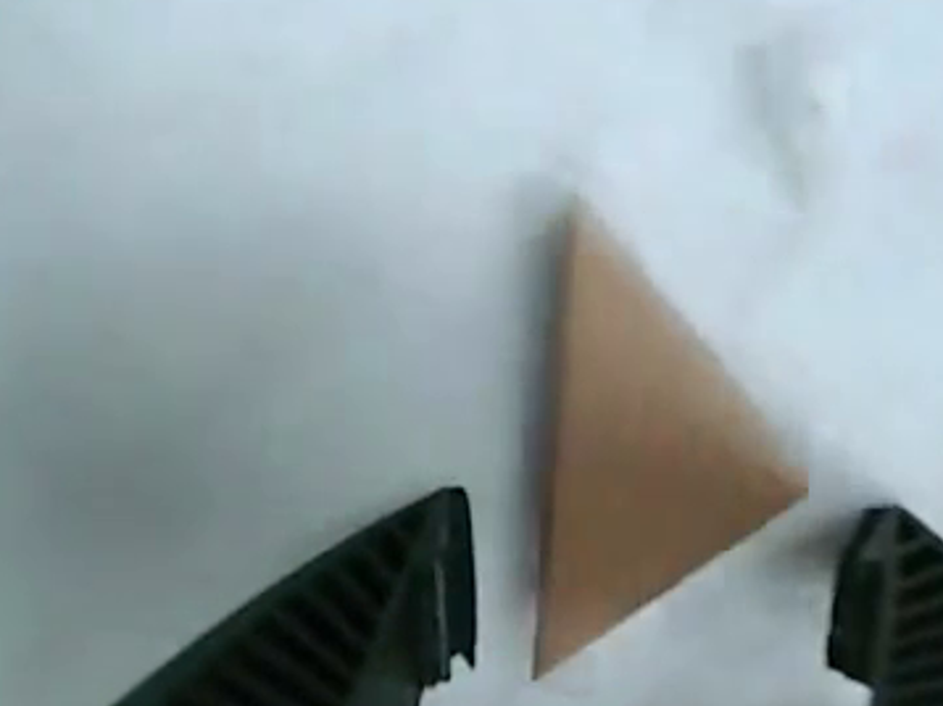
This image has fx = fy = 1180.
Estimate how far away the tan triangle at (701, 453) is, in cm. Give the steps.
Actual span ≈ 2.4 cm
Edge pixels: (553, 443), (787, 459)
Span in the image = √((787 − 553)² + (459 − 443)²) = 235 px
Depth = focal length × actual span / span in the image = 1180 × 2.4 / 235 = 12.1 cm
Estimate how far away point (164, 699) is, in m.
0.092
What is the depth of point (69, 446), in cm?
12.5
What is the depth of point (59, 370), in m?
0.122
